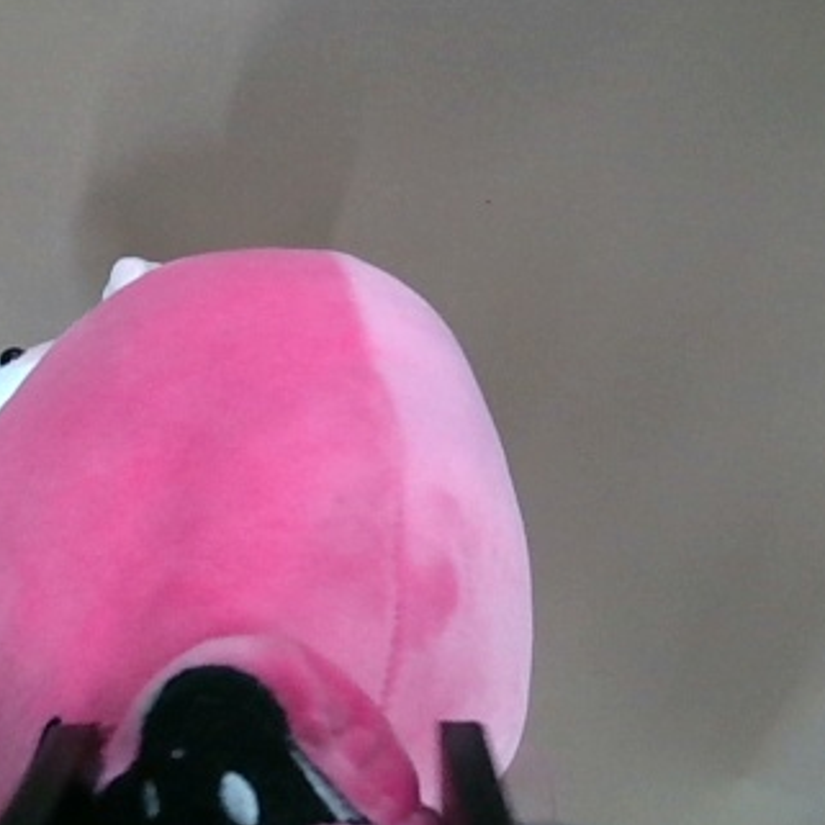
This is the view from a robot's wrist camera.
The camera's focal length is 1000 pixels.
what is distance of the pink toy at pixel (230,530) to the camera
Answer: 0.157 meters
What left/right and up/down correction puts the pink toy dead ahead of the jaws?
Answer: Left 0.006 meters, up 0.040 meters
